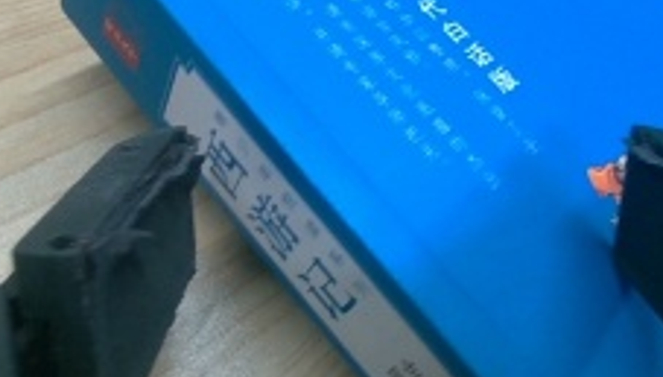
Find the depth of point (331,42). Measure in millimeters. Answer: roughly 106 millimeters
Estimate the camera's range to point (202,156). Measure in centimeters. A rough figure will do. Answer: roughly 10 centimeters
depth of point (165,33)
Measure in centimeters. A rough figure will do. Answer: roughly 10 centimeters
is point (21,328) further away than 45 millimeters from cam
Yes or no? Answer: yes
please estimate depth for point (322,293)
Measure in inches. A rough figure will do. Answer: roughly 4 inches
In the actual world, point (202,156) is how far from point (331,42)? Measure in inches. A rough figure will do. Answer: roughly 1 inch
